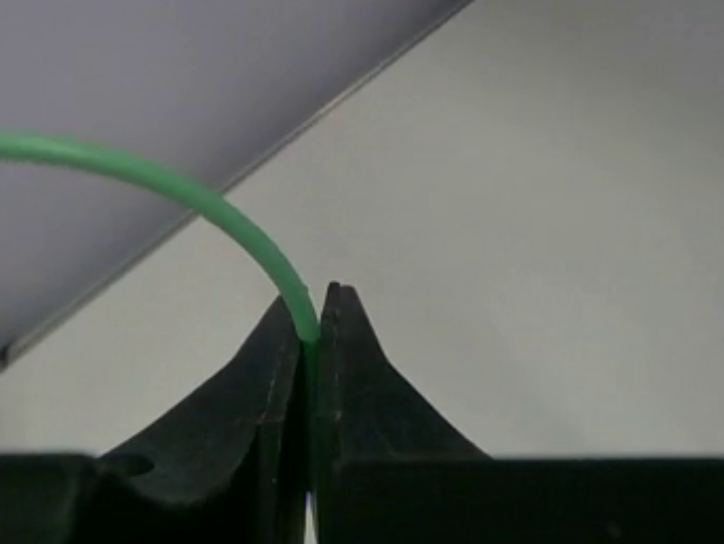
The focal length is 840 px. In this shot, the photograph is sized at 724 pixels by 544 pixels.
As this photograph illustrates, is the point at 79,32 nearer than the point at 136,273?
Yes

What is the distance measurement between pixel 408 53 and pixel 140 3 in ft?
0.780

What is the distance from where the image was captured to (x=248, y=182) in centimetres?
72.6

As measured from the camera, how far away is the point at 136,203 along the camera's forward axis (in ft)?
2.527

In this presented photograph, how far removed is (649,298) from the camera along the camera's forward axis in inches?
18.86

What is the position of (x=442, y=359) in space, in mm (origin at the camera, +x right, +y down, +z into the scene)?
(49, 53, 518)

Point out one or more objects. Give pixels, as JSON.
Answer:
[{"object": "green cable", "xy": [96, 161]}]

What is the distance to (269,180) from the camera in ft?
2.351

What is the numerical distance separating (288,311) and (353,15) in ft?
2.204

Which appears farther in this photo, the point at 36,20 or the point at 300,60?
the point at 300,60

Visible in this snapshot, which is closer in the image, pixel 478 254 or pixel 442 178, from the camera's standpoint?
pixel 478 254

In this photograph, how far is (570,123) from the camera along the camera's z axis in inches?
23.43

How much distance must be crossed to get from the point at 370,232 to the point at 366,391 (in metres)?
0.520

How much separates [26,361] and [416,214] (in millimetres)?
358

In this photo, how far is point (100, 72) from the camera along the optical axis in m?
0.689

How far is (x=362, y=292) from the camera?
0.583 metres

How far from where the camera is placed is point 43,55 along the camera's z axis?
66.3 cm

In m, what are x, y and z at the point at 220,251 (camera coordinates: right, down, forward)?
(-0.116, -0.017, 0.682)
